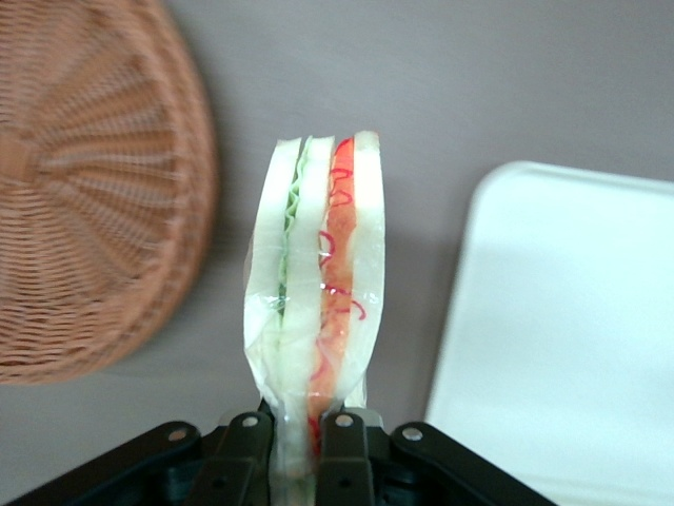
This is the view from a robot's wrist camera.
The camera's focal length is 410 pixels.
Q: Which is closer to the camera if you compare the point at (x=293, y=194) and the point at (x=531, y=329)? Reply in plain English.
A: The point at (x=293, y=194) is closer.
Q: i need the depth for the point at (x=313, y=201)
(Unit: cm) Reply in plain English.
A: 15.0 centimetres, roughly.
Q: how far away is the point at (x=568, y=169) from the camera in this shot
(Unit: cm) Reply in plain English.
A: The camera is 28.0 centimetres from the point at (x=568, y=169).
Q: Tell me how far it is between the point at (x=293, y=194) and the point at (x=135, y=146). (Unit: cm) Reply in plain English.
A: ~17.3 centimetres
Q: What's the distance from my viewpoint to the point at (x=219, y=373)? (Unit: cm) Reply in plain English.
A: 32.4 centimetres, roughly.
